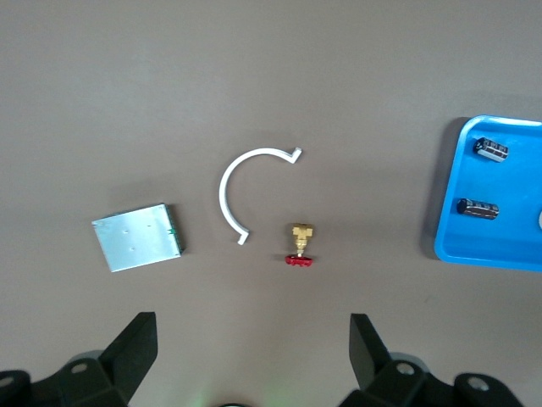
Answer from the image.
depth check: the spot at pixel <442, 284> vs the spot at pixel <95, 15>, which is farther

spot at pixel <442, 284>

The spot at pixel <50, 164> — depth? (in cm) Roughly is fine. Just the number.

58

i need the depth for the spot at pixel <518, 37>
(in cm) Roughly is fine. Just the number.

54

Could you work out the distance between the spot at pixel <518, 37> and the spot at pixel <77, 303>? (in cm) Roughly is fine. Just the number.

93

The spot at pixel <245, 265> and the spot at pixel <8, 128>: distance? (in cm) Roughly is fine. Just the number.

48

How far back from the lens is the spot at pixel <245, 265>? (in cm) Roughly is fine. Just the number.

63

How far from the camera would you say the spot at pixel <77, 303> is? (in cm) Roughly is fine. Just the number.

64

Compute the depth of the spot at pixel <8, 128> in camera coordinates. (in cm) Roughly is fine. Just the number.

56

